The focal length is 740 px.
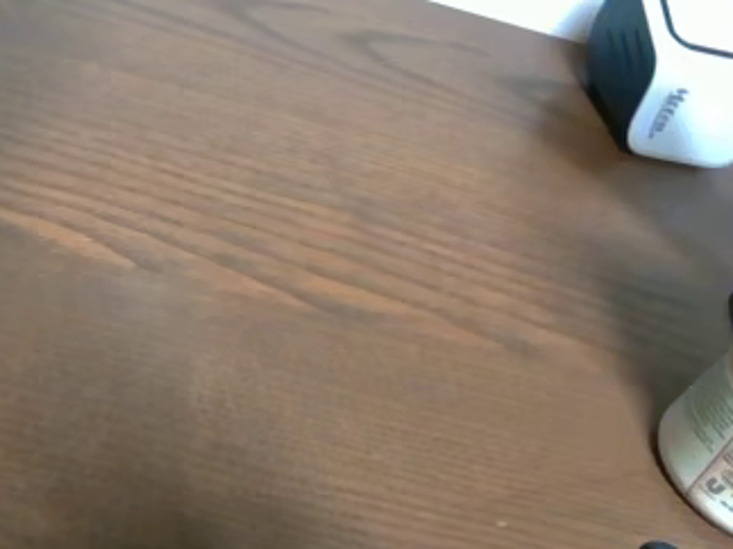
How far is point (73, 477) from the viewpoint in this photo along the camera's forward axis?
21.7 cm

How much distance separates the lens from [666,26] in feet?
1.544

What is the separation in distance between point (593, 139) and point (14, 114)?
344mm

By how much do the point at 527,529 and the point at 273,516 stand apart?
9.2 cm

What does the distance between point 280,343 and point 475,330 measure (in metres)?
0.091

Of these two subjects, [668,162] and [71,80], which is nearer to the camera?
[71,80]

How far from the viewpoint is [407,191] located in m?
0.384

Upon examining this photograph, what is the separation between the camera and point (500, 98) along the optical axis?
490 millimetres

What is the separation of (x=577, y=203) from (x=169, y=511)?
0.967 ft

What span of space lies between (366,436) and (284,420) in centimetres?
3.1

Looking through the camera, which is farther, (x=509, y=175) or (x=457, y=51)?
(x=457, y=51)

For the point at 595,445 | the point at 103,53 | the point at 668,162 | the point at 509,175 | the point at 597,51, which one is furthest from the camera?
the point at 597,51

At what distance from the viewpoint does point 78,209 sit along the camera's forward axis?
30.0cm

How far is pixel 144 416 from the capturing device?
0.241 metres

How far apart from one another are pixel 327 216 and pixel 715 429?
0.590 ft

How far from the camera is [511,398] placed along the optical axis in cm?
30.5

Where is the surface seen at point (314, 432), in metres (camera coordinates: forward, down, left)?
(0.260, 0.056, 0.019)

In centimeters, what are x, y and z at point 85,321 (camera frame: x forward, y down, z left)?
(26.0, 1.7, 10.4)

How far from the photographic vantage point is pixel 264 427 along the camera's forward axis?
0.835 feet

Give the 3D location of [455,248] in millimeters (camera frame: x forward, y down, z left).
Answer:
(364, -12, -41)

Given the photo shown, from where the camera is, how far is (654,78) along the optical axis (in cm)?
46.4

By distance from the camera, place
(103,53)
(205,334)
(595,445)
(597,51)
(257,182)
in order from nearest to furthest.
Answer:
(205,334), (595,445), (257,182), (103,53), (597,51)

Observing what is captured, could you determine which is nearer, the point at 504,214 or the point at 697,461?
the point at 697,461
